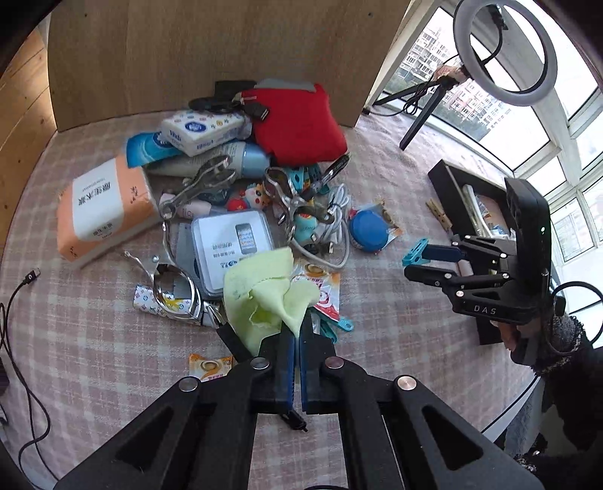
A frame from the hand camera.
<question>Checking: how far is the spot at pixel (164,299) from the spot at pixel (141,369)? Report lengths in centimeters.</question>
<answer>7</answer>
<question>Depth reading at the spot at pixel (275,451)? Report lengths in centimeters.</question>
<answer>16</answer>
<question>What depth does the camera see the spot at pixel (119,325) at? Report lengths in centimeters.</question>
<answer>16</answer>
<question>Quick one: depth of the spot at pixel (164,299)? Report lengths in centimeters.</question>
<answer>17</answer>
